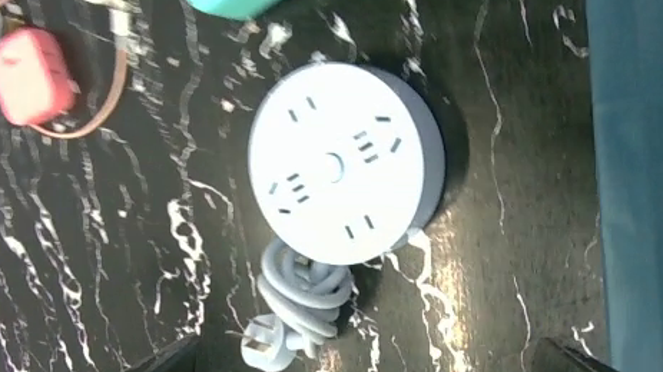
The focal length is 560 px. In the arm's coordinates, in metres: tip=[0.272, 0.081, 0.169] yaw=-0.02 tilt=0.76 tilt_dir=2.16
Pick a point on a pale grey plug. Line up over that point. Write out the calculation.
Pale grey plug: at (267, 346)
Going straight down, the gripper lands at: (521, 235)
Gap right in the picture ≈ -0.143 m
Gap up in the picture ≈ -0.076 m
Picture right, in the arm's axes = (cos(yaw), sin(yaw)) = (cos(-0.02), sin(-0.02)) = (1.000, -0.020)
Picture up, in the arm's axes = (-sin(yaw), cos(yaw)) = (0.020, 1.000)
Move = gap right × picture right + gap up × picture up = -0.143 × (1.000, -0.020) + (-0.076) × (0.020, 1.000) = (-0.145, -0.073) m
New position = tip + move = (0.272, 0.081) + (-0.145, -0.073) = (0.127, 0.008) m
Distance to move = √((-0.145)² + (-0.073)²) = 0.162 m
Lined up already (within 0.02 m)? 0.162 ≥ 0.02, so no
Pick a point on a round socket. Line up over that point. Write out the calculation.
Round socket: at (347, 165)
Going straight down, the gripper lands at: (521, 235)
Gap right in the picture ≈ -0.079 m
Gap up in the picture ≈ 0.035 m
Picture right, in the arm's axes = (cos(yaw), sin(yaw)) = (cos(-0.02), sin(-0.02)) = (1.000, -0.020)
Picture up, in the arm's axes = (-sin(yaw), cos(yaw)) = (0.020, 1.000)
Move = gap right × picture right + gap up × picture up = -0.079 × (1.000, -0.020) + 0.035 × (0.020, 1.000) = (-0.078, 0.037) m
New position = tip + move = (0.272, 0.081) + (-0.078, 0.037) = (0.194, 0.118) m
Distance to move = √((-0.078)² + 0.037²) = 0.086 m
Lined up already (within 0.02 m)? 0.086 ≥ 0.02, so no
